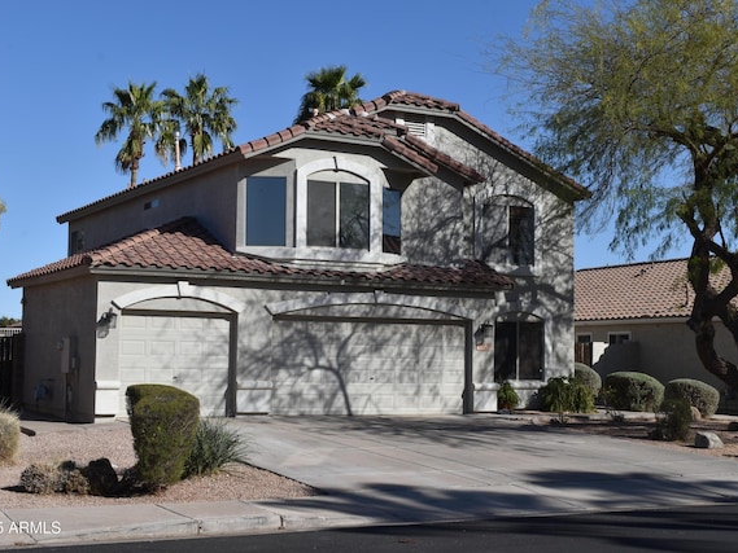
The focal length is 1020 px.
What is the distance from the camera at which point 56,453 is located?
612 inches

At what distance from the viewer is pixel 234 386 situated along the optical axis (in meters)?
21.0

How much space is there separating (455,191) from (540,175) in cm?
208

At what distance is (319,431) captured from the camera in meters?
18.8

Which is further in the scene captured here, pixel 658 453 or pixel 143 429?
pixel 658 453

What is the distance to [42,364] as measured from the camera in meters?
23.4

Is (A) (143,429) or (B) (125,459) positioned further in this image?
(B) (125,459)

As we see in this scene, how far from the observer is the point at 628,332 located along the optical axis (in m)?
34.0

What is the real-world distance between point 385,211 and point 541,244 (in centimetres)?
494

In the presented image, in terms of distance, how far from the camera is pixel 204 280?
20.8 m

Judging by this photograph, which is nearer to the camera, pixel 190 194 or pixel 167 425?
pixel 167 425

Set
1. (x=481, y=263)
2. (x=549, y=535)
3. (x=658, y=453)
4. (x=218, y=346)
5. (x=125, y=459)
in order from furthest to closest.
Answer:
(x=481, y=263)
(x=218, y=346)
(x=658, y=453)
(x=125, y=459)
(x=549, y=535)

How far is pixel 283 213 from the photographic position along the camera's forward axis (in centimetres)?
2189

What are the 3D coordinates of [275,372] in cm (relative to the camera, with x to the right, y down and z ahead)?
(-197, 202, 2156)

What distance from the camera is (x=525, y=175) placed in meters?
26.0

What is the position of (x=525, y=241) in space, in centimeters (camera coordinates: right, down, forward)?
(399, -89, 2596)

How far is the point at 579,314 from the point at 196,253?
18287 mm

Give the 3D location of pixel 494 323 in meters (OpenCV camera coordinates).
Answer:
(3.08, 1.14, 24.96)

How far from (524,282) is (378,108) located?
5718mm

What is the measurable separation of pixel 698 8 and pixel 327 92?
17.9m

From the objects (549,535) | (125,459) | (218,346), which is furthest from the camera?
(218,346)

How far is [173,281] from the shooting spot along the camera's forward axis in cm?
2051

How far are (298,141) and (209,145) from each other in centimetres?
2119
